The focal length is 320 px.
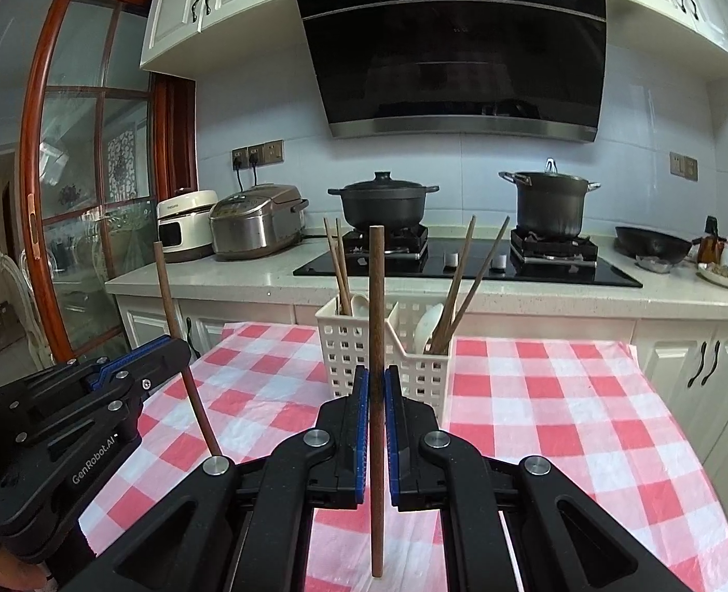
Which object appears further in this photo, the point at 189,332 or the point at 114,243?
the point at 114,243

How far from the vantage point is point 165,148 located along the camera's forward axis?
3.796 feet

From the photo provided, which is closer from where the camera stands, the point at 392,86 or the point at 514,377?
the point at 514,377

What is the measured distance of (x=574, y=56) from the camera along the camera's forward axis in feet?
1.894

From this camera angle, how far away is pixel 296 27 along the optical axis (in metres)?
0.813

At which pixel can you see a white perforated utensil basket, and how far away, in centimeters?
(353, 350), 34.9 centimeters

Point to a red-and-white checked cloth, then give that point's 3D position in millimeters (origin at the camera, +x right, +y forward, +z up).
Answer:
[555, 422], at (244, 333, -162)

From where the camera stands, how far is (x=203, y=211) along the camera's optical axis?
39.80 inches

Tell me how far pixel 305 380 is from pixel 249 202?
61.2 cm

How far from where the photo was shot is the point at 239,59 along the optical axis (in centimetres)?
102.3

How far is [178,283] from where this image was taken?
75.0cm

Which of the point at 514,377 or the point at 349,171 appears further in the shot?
the point at 349,171

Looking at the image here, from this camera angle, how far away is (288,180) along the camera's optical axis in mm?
1190

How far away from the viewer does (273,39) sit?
88.6 centimetres

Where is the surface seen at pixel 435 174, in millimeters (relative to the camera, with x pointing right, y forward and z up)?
(247, 1042, 422)

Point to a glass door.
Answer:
[88, 204]

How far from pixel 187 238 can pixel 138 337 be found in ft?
1.291

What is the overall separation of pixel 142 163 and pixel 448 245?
137.2cm

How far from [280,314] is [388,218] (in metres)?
0.349

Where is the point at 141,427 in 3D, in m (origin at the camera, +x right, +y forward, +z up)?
(-0.330, 0.361, -0.192)
